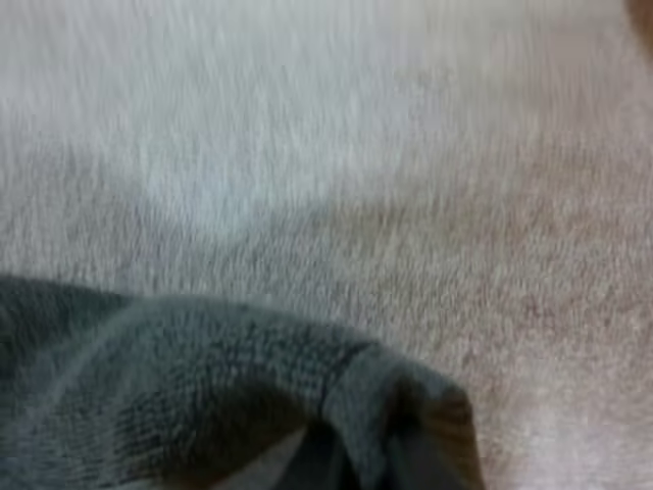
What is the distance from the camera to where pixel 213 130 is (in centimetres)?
28.9

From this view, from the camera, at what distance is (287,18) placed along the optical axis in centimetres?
28.4

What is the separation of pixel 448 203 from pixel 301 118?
0.076 meters

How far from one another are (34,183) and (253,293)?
0.123 meters

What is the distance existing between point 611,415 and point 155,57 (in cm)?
25.5

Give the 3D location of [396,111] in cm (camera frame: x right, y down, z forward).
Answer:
(2.8, -6.3, 27.4)

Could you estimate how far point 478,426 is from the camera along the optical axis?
26.4cm

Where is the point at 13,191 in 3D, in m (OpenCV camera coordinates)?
(-0.157, -0.031, 0.307)

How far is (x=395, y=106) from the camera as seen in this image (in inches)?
10.79

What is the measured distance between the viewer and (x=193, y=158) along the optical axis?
29.0 centimetres

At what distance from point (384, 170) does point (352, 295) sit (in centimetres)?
5.7

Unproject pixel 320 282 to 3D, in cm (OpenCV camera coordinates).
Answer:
(-0.6, 1.2, 27.8)

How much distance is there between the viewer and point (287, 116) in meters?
0.283

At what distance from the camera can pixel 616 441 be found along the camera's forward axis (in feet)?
0.831

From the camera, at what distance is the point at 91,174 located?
0.982 ft

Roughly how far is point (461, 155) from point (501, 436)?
0.120 metres

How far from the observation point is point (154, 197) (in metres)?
0.293

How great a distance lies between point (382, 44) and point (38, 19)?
0.170m
